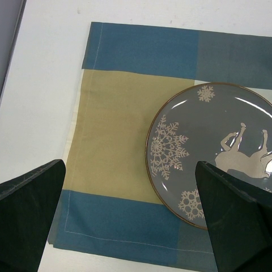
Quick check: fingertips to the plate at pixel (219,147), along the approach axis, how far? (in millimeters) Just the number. 118
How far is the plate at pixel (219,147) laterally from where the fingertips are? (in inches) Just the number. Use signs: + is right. +5.0
